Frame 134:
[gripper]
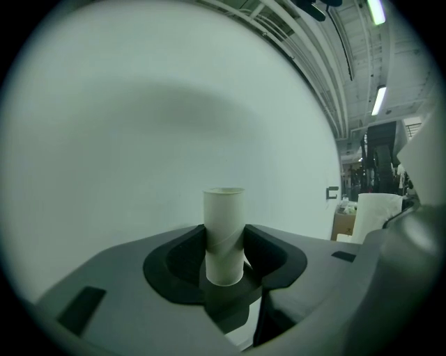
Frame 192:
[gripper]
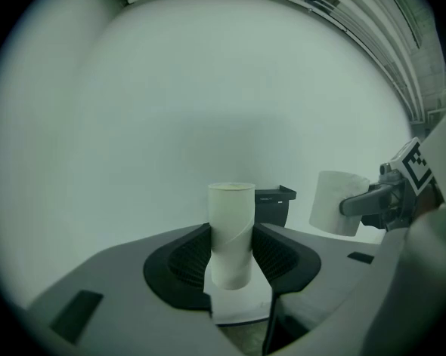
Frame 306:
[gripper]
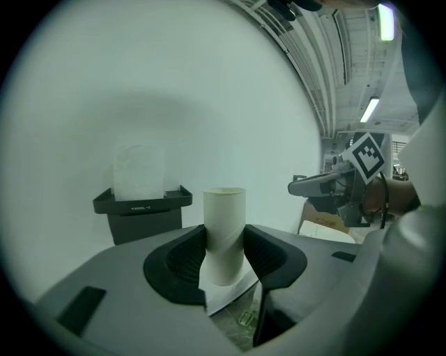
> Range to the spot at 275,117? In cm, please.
58.2 cm
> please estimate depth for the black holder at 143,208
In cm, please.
14.4 cm
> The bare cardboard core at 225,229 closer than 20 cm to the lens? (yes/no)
yes
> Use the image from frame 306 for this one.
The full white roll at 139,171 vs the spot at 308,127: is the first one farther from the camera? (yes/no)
no
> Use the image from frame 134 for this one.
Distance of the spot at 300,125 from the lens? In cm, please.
39.3 cm
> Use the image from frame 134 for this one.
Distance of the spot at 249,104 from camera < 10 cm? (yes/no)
no
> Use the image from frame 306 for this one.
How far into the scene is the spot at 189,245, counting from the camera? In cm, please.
7.1 cm
